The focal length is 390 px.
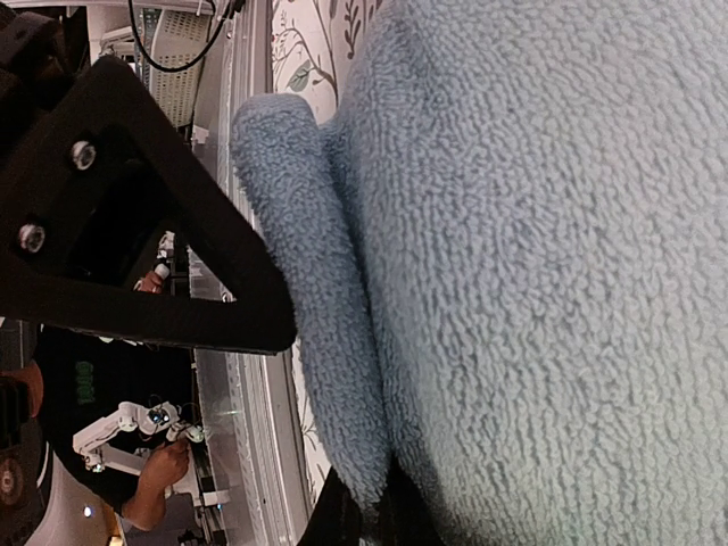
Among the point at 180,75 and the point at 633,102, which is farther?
the point at 180,75

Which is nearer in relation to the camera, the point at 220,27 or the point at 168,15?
the point at 220,27

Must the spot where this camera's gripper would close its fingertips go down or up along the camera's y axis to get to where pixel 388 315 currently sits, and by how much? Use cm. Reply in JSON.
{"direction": "up", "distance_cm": 4.4}

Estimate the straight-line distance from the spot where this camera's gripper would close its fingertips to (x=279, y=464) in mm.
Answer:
134

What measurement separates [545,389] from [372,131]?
5.3 centimetres

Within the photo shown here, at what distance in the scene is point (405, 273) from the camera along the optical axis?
0.219 ft

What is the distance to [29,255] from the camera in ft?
0.199

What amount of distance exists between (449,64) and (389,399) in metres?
0.064

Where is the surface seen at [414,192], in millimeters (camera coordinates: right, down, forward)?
(8, -13, 63)

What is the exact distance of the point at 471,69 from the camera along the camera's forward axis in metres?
0.053

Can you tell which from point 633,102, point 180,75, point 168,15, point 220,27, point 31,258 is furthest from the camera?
point 180,75

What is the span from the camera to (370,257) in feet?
0.255

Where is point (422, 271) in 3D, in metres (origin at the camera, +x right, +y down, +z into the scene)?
(0.009, 0.000, 0.063)

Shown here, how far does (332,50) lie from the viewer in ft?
0.433

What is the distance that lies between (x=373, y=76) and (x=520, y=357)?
0.185ft

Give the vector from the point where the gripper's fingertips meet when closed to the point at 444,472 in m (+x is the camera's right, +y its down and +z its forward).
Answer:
(0.014, -0.014, -0.028)

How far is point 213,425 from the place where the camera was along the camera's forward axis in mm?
483

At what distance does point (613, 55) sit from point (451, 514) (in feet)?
0.275

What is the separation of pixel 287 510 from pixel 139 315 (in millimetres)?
180

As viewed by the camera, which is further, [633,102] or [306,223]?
[306,223]

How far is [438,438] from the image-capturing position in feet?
0.215

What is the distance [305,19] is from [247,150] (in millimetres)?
116

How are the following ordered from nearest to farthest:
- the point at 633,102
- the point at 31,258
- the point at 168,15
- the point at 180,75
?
the point at 633,102
the point at 31,258
the point at 168,15
the point at 180,75

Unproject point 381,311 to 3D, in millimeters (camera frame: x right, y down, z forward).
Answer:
(3, 8, 77)

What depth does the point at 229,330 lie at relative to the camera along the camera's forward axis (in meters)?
0.081

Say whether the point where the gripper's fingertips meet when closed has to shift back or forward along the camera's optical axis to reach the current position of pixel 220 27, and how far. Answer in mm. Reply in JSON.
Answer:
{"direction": "forward", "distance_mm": 335}

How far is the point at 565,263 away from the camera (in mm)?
46
